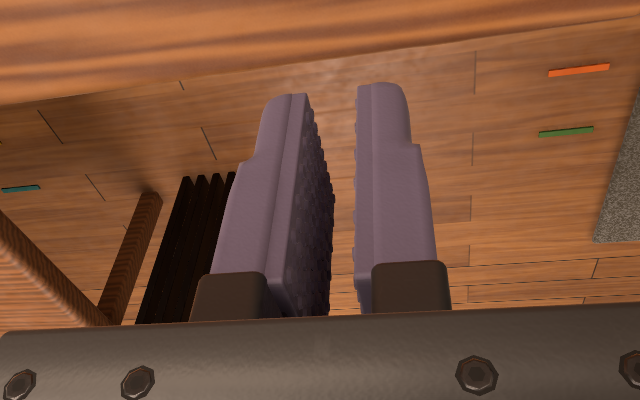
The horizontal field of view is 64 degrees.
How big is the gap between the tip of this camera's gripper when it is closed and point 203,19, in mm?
276

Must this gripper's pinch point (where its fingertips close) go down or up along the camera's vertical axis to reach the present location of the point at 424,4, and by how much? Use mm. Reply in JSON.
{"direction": "up", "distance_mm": 119}

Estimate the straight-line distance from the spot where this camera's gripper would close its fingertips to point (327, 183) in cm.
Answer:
1.0

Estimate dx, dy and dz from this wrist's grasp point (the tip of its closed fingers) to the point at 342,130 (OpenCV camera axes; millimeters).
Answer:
(57, -183, 1315)

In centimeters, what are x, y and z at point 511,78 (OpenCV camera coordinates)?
(48.1, -30.5, 128.9)

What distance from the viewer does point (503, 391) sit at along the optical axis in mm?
58

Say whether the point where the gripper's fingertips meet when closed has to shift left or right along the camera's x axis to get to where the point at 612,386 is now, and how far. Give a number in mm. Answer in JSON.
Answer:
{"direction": "right", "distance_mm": 26}

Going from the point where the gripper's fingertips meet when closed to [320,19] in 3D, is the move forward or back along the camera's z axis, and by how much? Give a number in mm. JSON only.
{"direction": "forward", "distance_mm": 229}

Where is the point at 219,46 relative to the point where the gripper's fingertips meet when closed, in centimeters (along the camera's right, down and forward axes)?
(-8.1, -10.1, 25.0)

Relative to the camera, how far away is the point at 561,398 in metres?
0.06

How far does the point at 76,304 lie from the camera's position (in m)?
1.20

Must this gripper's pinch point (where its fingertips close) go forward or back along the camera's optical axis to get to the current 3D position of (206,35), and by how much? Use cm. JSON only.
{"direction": "forward", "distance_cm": 24.4}

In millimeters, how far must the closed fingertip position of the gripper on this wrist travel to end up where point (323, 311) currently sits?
42

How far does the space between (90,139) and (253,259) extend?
5.248 ft

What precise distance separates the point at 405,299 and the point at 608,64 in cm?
138.9

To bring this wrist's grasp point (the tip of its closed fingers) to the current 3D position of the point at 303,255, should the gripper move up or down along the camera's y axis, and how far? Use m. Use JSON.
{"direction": "down", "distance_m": 0.024}

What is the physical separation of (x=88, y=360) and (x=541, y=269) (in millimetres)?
2013

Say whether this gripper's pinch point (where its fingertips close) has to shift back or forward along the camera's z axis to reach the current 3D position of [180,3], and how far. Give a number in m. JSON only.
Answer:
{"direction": "forward", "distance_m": 0.226}

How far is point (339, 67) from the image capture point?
1293 mm

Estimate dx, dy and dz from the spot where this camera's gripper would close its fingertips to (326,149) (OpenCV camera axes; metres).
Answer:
(0.013, -0.135, 1.371)
